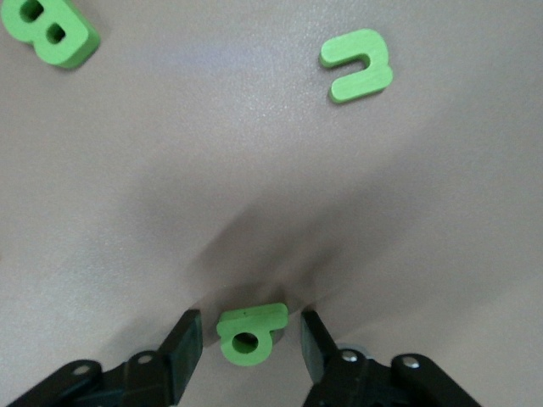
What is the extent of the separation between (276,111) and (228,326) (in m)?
0.095

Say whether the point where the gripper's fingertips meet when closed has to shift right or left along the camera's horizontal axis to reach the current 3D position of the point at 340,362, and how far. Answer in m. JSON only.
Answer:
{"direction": "right", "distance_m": 0.033}

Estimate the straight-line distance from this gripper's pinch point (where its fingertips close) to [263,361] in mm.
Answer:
18

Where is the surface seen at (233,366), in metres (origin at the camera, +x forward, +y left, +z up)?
(0.156, 0.019, -0.078)

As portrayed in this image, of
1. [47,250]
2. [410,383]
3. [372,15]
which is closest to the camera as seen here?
[410,383]

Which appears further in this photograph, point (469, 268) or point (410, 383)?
point (469, 268)

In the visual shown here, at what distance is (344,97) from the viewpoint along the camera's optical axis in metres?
0.128

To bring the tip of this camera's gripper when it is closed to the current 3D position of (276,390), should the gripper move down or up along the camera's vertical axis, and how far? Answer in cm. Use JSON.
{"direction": "down", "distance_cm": 3.0}

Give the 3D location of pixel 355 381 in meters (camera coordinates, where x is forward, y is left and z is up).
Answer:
(0.099, -0.025, -0.053)

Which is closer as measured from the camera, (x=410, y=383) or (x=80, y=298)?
(x=410, y=383)

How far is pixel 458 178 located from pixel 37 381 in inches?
8.60

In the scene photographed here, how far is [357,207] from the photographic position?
0.463 ft

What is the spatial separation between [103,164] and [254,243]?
7.4 centimetres

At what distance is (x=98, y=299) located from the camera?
15.2cm

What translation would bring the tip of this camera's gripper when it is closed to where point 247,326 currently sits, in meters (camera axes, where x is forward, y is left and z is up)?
(-0.019, 0.001, 0.006)

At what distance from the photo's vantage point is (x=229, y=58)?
132 mm

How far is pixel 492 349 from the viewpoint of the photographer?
0.151 m

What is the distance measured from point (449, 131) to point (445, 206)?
32 mm

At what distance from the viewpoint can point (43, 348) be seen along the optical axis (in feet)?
0.515

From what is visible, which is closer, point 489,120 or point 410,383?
point 410,383

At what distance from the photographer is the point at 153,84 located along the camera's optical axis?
0.134m

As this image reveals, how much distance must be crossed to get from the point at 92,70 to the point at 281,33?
79 mm

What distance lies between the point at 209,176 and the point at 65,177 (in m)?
0.064

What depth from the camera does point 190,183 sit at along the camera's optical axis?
0.463 feet

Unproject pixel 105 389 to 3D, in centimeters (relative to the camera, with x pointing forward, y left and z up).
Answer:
(10.5, 5.4, -5.9)

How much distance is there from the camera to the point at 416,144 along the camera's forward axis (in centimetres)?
13.6

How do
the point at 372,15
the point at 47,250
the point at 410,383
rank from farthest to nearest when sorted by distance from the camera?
the point at 47,250, the point at 372,15, the point at 410,383
